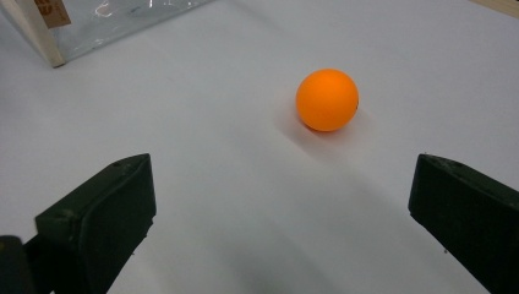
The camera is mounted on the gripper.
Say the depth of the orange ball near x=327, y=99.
Depth: 6 inches.
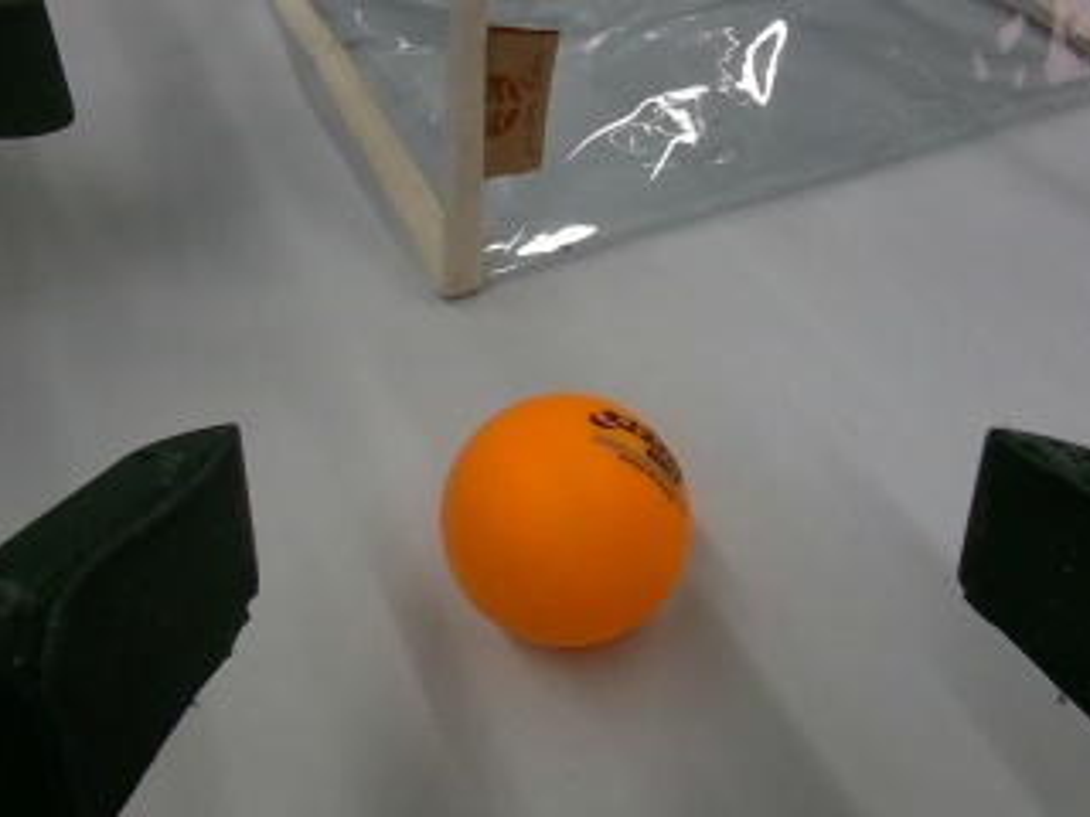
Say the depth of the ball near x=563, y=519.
Depth: 4 inches.
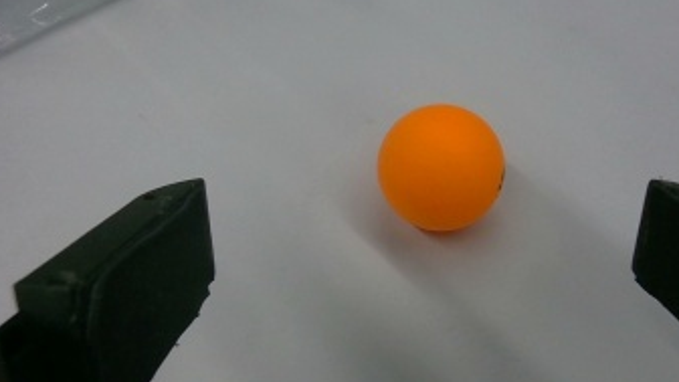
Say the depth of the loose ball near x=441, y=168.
Depth: 5 inches.
